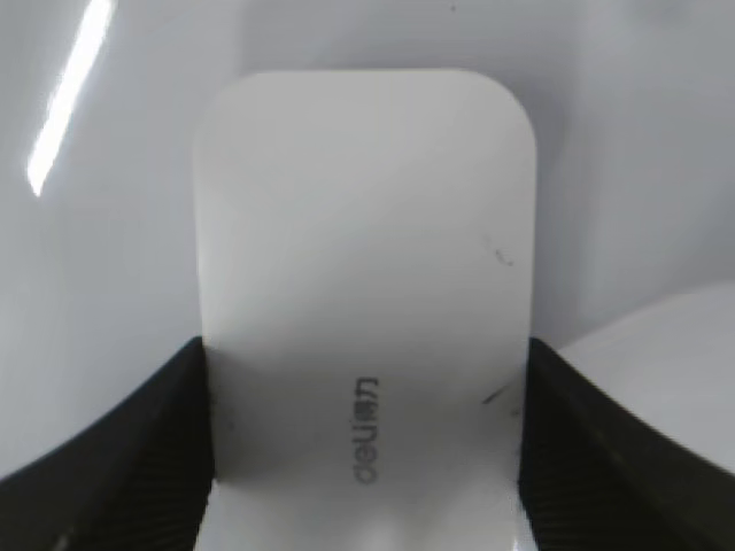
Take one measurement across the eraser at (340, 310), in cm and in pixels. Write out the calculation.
True span ≈ 6.0 cm
Edge pixels: (201, 310), (531, 310)
Span in the image = 531 − 201 = 330 px
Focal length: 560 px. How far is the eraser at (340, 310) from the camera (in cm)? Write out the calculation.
Depth = focal length × true span ÷ span in the image = 560 × 6.0 ÷ 330 = 10.2 cm
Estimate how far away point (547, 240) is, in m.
0.12
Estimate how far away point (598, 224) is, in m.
0.12
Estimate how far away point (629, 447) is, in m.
0.08
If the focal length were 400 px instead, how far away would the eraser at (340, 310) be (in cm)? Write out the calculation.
Depth = focal length × true span ÷ span in the image = 400 × 6.0 ÷ 330 = 7.3 cm
